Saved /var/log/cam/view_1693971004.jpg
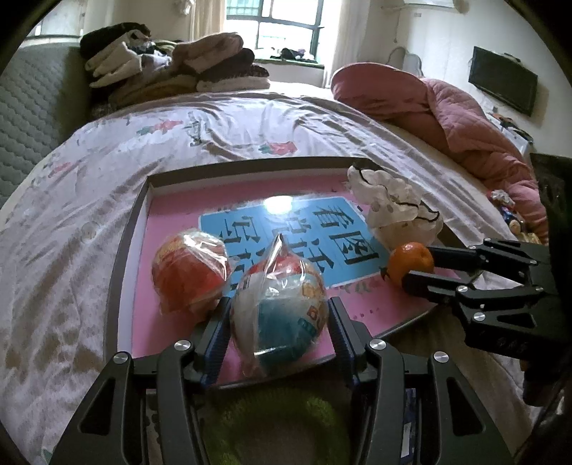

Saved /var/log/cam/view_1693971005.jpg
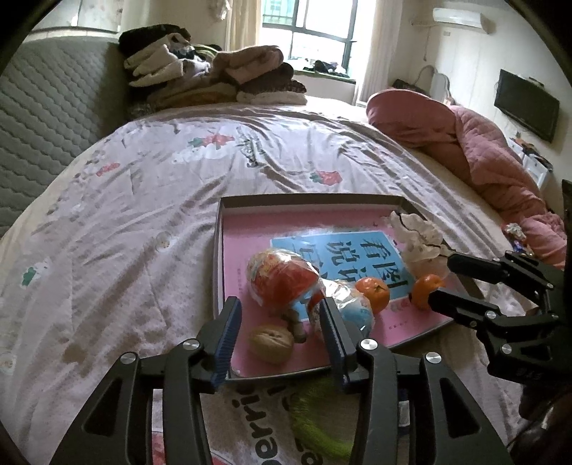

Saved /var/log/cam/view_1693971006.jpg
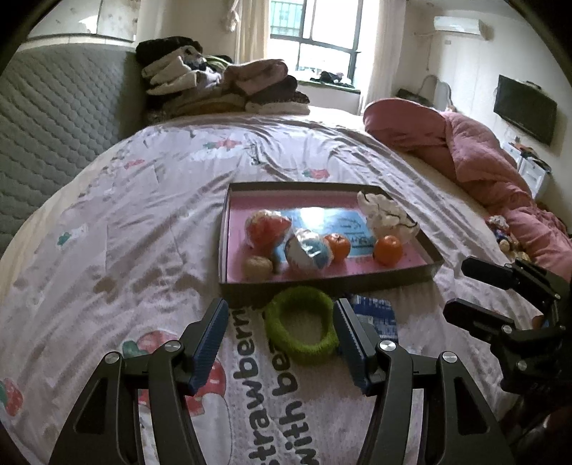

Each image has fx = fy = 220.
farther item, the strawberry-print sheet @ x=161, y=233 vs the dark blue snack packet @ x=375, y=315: the strawberry-print sheet
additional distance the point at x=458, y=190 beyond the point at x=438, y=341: 15.5 in
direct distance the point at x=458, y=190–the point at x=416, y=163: 7.9 in
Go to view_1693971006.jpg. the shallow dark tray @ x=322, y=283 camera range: 8.8 in
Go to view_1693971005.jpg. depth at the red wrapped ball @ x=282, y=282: 6.7 in
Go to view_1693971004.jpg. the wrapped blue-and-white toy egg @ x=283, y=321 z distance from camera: 3.6 in
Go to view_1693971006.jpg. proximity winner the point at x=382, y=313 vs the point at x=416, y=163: the point at x=382, y=313
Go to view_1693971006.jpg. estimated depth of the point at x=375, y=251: 11.2 in
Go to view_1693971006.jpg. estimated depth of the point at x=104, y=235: 10.8 in
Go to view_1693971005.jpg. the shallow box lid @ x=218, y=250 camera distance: 8.9 in
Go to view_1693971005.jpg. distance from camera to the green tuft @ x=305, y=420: 4.6 in
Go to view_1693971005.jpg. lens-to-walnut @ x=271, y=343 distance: 5.9 in
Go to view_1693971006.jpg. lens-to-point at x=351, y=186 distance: 16.3 in
